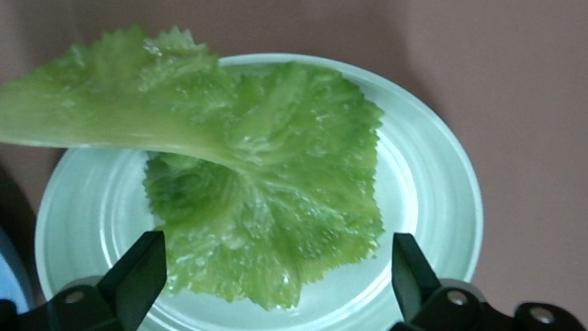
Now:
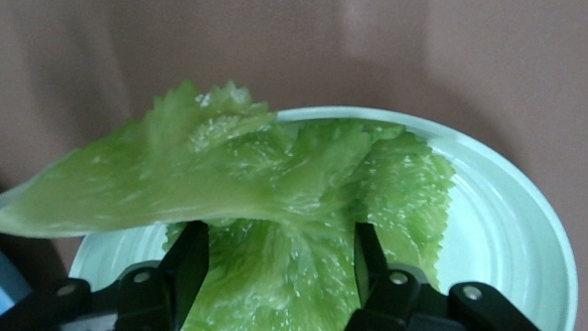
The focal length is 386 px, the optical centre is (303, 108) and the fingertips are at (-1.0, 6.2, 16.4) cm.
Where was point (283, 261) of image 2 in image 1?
[238, 206]
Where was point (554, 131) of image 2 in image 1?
[468, 81]
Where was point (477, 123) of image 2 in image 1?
[407, 76]
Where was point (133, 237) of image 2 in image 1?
[98, 180]
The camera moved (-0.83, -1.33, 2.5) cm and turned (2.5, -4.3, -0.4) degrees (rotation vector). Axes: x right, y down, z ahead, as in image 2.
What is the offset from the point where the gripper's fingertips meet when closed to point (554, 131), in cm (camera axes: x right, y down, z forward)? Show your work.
In image 1: (468, 81)
Lens distortion: small
Without the rotation = (468, 81) rotated by (-2.5, 4.3, 0.4) degrees = (503, 99)
Parallax in x = 503 - 554 = -51 px
Pixels from centre = 503 - 303 = 200 px
Depth = (focal length * move right - pixels from centre * move ahead) / parallax = (386 * (-0.83) - 200 * 2.5) / (-51) = (-320.38 - 500) / (-51) = -820.38 / (-51) = 16.1 cm
Right of the camera = (x - centre x) * depth / focal length = (554 - 303) * 16.1 / 386 = 10.5 cm
Down from the camera = (y - centre y) * depth / focal length = (131 - 108) * 16.1 / 386 = 1.0 cm
Offset = (right, down, depth) - fingertips = (10.5, 1.0, 16.1) - (-1.0, 6.2, 16.4) = (11.5, -5.2, -0.3) cm
Would the fingertips close on that exact spot? no
